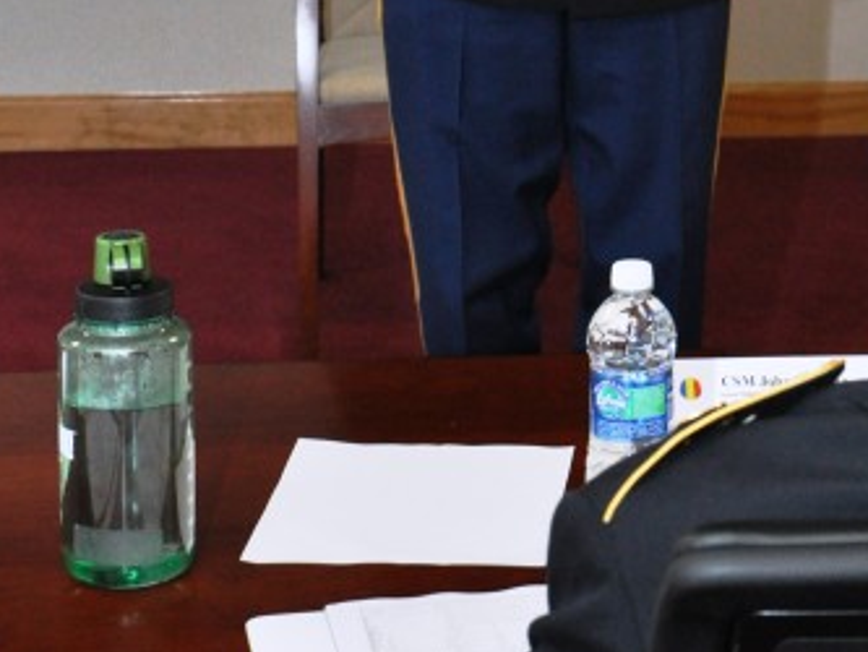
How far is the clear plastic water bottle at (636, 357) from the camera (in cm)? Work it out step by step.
Edges: (632, 259), (631, 457)
Physical size ≈ 13.9 cm
Apparent size = √((632 − 631)² + (457 − 259)²) = 198 px
Focal length ≈ 2730 px
Depth = focal length × physical size / apparent size = 2730 × 13.9 / 198 = 191.7 cm
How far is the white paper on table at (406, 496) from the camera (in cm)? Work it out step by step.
Edges: (266, 502), (556, 509)
Physical size ≈ 19.6 cm
Apparent size = √((556 − 266)² + (509 − 502)²) = 290 px
Depth = focal length × physical size / apparent size = 2730 × 19.6 / 290 = 184.5 cm
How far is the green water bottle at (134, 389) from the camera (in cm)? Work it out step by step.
Edges: (125, 231), (123, 593)
Physical size ≈ 23.1 cm
Apparent size = √((125 − 123)² + (593 − 231)²) = 362 px
Depth = focal length × physical size / apparent size = 2730 × 23.1 / 362 = 174.2 cm
